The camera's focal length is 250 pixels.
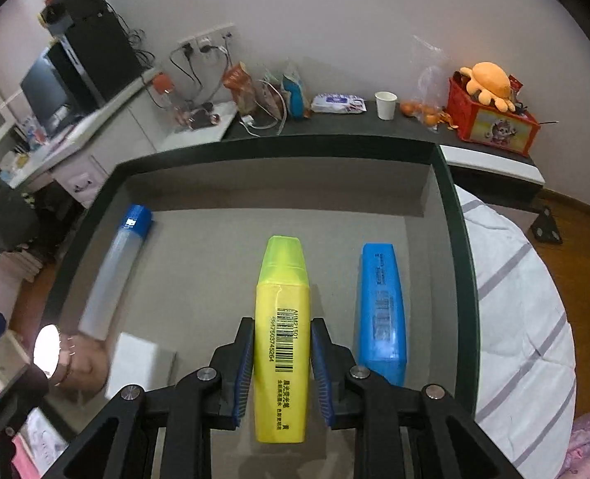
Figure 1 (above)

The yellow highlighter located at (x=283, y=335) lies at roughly 10.4 centimetres from the camera.
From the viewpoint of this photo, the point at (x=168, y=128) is 90.6 centimetres away.
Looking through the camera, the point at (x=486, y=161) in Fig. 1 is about 61.9 centimetres away.
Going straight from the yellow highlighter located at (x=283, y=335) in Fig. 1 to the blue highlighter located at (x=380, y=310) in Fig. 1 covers 5.6 centimetres.
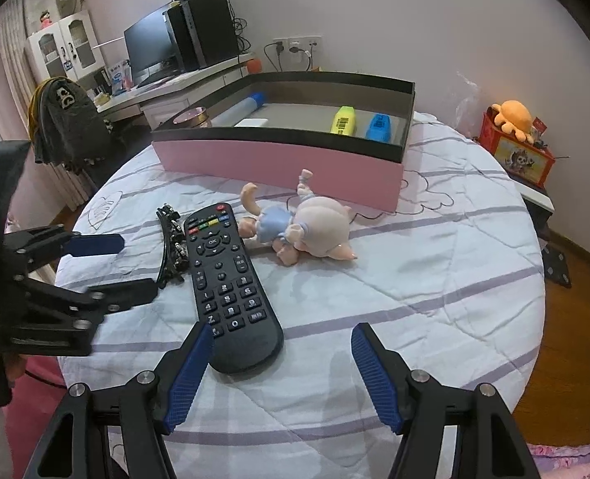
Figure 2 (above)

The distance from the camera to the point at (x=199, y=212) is 21.2 centimetres.
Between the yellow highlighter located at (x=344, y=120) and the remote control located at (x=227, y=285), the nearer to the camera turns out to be the remote control.
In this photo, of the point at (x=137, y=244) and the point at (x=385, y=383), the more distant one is the point at (x=137, y=244).
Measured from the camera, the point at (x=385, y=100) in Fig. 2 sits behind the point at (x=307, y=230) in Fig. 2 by 16.4 centimetres.
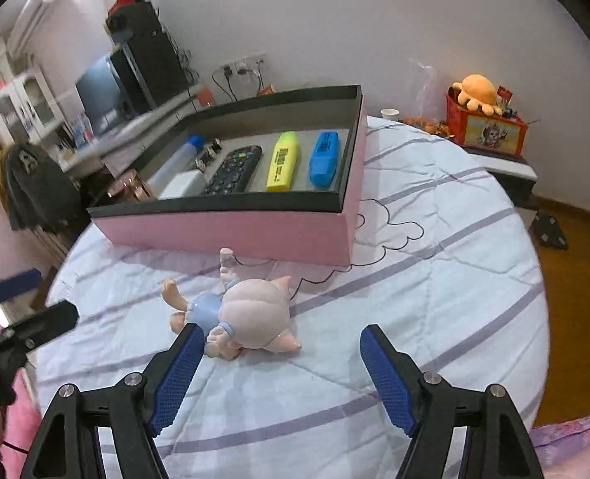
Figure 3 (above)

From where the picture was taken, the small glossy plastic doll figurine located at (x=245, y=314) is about 12.1 centimetres away.
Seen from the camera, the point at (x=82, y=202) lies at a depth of 99.7 centimetres.
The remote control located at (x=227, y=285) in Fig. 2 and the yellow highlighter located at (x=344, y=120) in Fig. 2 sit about 23.5 centimetres from each other.
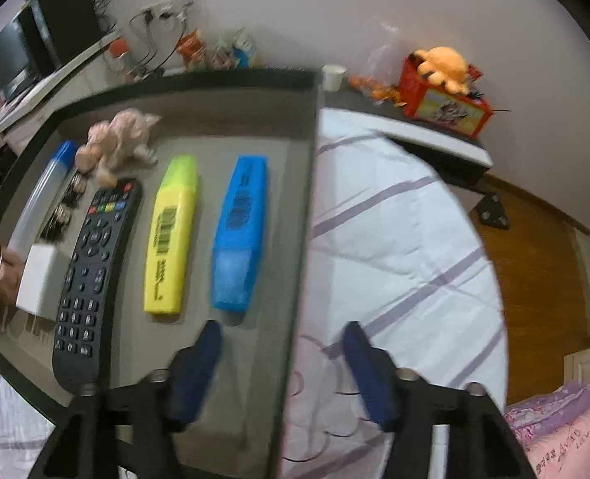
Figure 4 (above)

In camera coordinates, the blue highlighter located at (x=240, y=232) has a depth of 12.9 centimetres.
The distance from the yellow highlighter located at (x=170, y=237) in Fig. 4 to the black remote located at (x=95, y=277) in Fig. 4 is 5.5 centimetres.
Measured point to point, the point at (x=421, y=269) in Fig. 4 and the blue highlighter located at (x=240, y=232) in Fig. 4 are 10.9 centimetres apart.
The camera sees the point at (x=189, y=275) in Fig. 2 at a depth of 17.4 centimetres.
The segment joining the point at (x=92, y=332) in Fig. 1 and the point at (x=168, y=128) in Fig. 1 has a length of 101.0 centimetres.
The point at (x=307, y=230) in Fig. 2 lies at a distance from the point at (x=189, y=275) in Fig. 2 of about 9.2 centimetres.
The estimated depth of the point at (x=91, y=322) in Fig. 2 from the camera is 9.3 centimetres.
